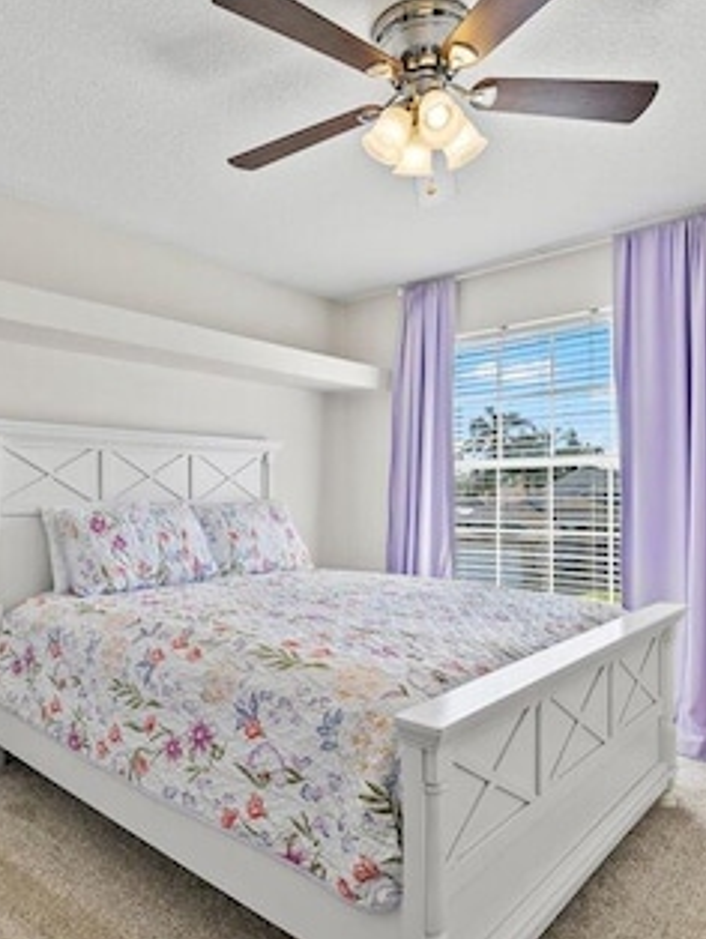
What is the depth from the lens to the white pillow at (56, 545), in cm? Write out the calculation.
Edges: (54, 507), (55, 593)
True span across the view ≈ 35.6 cm
Span in pixels = sqrt((55 - 54)^2 + (593 - 507)^2) = 86 px
Focal length ≈ 710 px
Distance from the camera = focal length * true span / span in pixels = 710 * 35.6 / 86 = 293.9 cm
